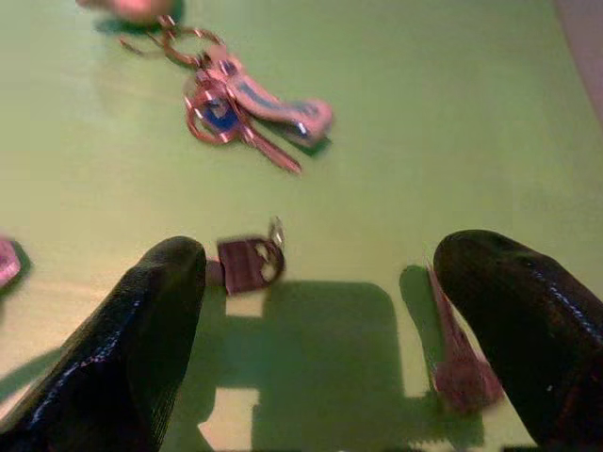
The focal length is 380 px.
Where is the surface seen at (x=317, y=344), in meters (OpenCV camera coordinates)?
(0.006, 0.043, 0.135)

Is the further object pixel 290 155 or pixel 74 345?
pixel 290 155

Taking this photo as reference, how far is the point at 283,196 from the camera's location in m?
0.16

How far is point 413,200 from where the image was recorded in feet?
0.57

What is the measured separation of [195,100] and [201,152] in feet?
0.08

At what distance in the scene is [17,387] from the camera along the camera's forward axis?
11.0cm

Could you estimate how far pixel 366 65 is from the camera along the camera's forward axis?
0.679 feet

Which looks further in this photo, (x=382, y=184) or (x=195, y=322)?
(x=382, y=184)

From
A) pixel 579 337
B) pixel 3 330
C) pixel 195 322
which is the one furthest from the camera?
pixel 3 330

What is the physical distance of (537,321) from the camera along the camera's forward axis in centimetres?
6.9

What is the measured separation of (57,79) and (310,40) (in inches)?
4.82

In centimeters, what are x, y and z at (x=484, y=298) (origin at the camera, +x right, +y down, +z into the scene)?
(4.1, 1.7, 8.4)

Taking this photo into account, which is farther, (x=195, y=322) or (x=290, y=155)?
(x=290, y=155)

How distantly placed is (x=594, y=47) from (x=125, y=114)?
27.9cm

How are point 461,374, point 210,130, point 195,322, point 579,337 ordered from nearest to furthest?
point 579,337 → point 195,322 → point 461,374 → point 210,130

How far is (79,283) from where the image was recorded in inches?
4.94

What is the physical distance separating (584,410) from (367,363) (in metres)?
0.08

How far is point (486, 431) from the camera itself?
132 mm

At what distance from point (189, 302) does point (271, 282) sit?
0.05 meters

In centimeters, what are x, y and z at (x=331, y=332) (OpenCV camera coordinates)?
(1.1, 4.0, 13.7)

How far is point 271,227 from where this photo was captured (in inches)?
5.94

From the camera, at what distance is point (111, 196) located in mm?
141

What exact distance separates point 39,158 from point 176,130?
0.168ft
